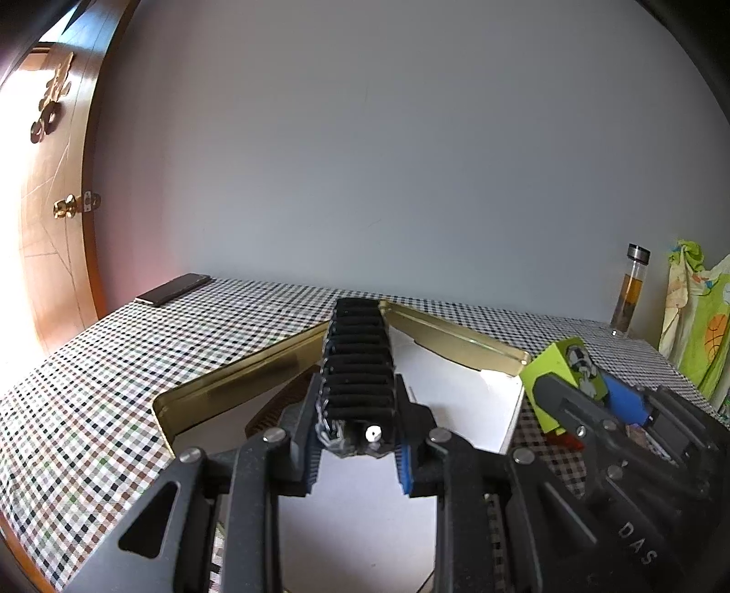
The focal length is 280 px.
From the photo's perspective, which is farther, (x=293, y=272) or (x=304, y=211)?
(x=293, y=272)

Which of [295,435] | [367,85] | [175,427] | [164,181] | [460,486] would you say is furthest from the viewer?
[164,181]

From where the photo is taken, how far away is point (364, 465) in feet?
0.557

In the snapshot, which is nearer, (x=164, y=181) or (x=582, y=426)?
(x=582, y=426)

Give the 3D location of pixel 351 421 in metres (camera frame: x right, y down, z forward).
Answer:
(-0.002, 0.032, 0.075)

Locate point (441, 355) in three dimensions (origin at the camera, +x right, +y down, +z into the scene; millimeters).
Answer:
(96, 51, 306)

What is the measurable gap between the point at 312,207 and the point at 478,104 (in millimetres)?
364

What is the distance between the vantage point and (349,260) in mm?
503

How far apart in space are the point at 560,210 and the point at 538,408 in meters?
0.488

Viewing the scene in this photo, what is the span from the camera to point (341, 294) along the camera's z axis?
1.604 feet

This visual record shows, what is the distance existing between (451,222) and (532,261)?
0.600 feet

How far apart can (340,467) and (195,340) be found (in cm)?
24.2

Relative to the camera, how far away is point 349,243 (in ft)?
1.612

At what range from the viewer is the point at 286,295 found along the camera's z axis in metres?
0.464

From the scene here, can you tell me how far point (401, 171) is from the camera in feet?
1.414

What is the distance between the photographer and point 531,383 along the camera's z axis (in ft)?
0.381

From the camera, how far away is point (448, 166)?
415 mm

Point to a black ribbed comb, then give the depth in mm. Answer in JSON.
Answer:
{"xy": [359, 366], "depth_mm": 94}

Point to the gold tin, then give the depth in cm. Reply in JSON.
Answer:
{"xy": [256, 379], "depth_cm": 21.5}
